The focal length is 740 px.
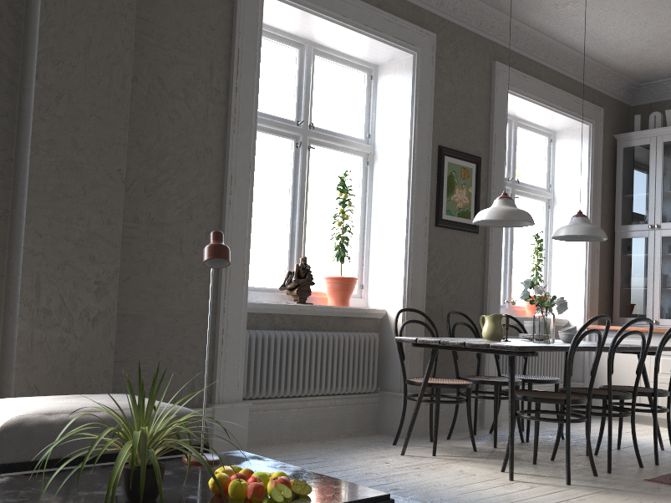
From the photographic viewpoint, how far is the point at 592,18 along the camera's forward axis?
19.5 ft

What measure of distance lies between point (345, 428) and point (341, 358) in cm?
53

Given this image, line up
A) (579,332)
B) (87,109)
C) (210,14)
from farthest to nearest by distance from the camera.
(210,14) → (579,332) → (87,109)

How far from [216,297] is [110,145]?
3.50 feet

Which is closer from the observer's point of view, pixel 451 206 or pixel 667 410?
pixel 667 410

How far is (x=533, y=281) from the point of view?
4651 millimetres

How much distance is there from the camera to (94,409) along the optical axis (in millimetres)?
2707

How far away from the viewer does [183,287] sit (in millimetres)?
4113

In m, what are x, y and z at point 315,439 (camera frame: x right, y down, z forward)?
(-0.14, 1.26, 4.95)

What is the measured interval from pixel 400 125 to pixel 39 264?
115 inches

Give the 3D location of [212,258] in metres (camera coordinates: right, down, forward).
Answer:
(-0.43, 0.03, 2.57)

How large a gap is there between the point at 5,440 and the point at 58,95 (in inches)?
68.0

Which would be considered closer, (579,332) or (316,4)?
(579,332)

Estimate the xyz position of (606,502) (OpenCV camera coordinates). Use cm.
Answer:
(131, 122, 353)

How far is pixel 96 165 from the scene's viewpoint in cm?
359

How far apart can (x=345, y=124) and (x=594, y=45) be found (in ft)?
14.5

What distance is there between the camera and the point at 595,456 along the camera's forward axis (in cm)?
476

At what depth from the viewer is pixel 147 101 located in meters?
4.01

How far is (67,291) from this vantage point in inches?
137

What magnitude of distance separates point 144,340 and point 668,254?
507 centimetres

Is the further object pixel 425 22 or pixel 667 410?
pixel 425 22

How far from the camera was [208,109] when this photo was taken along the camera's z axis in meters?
4.26

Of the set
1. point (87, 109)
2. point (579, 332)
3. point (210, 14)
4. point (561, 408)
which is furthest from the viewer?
point (561, 408)
